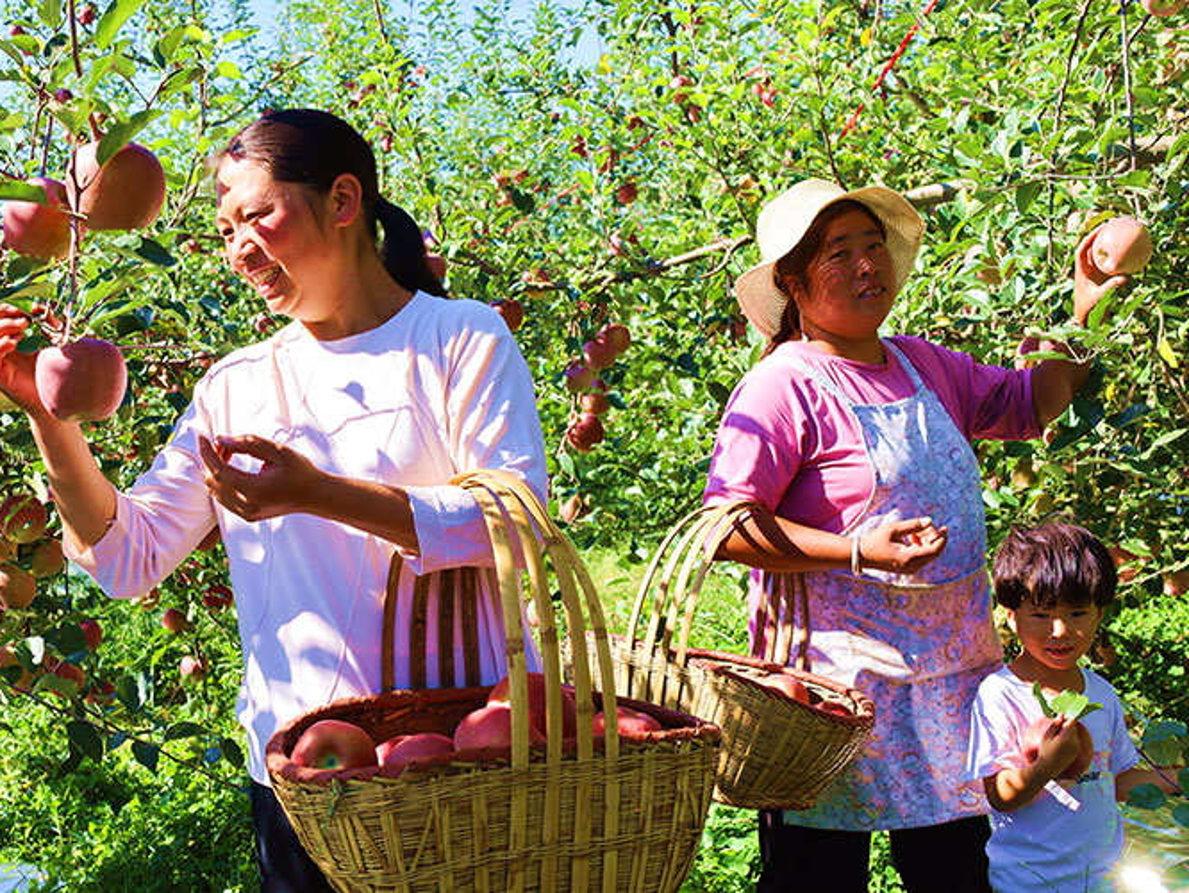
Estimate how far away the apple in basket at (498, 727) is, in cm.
111.5
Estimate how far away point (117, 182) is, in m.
1.100
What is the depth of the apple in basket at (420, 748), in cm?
109.7
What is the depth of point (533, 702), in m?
1.193
